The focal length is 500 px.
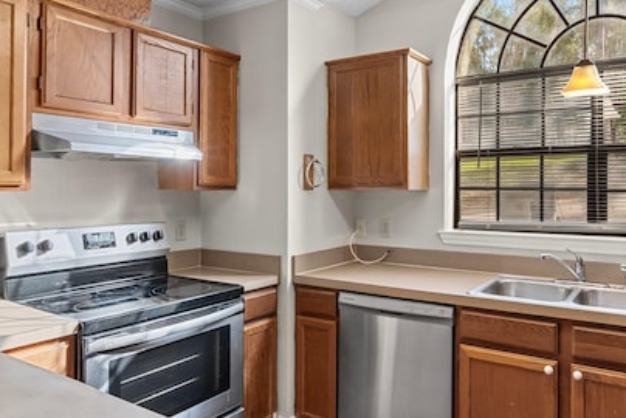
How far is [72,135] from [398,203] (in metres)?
1.84

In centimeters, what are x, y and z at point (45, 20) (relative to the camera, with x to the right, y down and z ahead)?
(-109, -78, 215)

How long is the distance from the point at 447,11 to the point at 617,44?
988 mm

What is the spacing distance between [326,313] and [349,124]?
1.10m

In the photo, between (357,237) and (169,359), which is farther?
(357,237)

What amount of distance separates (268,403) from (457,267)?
1307 mm

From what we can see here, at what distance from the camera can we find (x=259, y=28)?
289 centimetres

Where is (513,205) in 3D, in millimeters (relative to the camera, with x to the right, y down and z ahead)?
(1190, -23, 2844)

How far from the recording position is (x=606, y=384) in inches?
75.3

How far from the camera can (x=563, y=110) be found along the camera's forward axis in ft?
8.64

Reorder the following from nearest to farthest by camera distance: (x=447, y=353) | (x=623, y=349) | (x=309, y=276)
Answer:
1. (x=623, y=349)
2. (x=447, y=353)
3. (x=309, y=276)

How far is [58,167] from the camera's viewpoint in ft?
8.44

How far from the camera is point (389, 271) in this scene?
9.59 feet

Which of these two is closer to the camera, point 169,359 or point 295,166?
point 169,359

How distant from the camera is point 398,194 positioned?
315 cm

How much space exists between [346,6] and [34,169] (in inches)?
77.3

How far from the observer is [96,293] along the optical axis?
8.34ft

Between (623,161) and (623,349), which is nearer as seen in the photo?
(623,349)

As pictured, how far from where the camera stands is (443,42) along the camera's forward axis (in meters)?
2.94

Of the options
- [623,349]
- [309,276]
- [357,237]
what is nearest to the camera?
[623,349]

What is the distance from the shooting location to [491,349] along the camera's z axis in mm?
2191

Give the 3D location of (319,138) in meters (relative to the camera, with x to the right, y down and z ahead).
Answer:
(0.05, -0.43, 3.01)

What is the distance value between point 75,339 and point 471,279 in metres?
1.87
